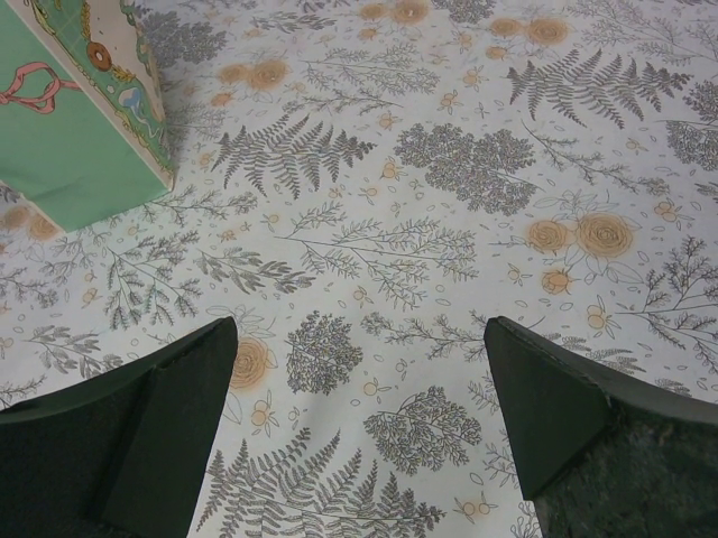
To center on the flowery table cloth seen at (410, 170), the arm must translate right.
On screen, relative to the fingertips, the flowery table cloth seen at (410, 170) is higher.
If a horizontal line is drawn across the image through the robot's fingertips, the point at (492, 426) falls below it.
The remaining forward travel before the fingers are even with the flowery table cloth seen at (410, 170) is 23.5 centimetres.
